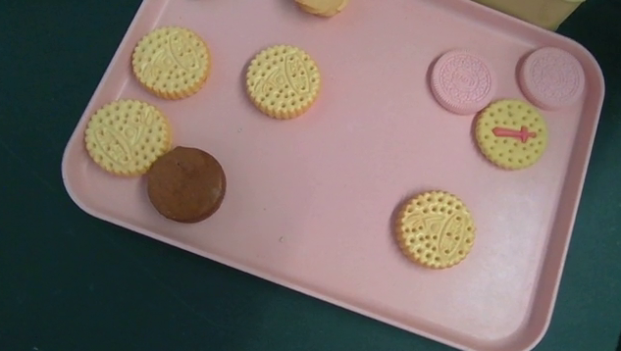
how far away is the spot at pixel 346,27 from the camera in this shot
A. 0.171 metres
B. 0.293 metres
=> B. 0.293 metres
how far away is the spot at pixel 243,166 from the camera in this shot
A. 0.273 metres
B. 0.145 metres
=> A. 0.273 metres
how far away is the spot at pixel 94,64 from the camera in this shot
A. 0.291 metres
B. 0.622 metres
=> A. 0.291 metres
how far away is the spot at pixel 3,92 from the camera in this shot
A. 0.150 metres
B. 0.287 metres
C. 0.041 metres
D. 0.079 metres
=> B. 0.287 metres
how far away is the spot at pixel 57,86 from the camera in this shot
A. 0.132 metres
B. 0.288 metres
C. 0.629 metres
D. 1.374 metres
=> B. 0.288 metres
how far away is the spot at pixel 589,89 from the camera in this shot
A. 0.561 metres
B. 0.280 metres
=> B. 0.280 metres
